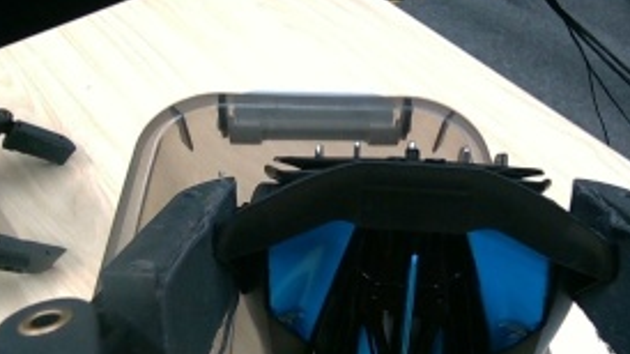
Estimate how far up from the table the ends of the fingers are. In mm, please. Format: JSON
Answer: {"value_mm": 216}
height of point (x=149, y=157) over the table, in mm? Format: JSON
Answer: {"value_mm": 128}
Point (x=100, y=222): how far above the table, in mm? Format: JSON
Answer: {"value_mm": 0}
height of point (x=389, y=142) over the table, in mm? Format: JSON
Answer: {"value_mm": 104}
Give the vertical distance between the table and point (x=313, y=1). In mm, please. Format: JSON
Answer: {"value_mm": 0}
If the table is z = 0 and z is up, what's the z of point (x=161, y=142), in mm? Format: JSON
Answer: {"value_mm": 125}
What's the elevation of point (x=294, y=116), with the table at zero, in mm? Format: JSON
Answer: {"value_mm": 121}
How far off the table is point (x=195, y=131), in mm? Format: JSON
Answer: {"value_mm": 116}
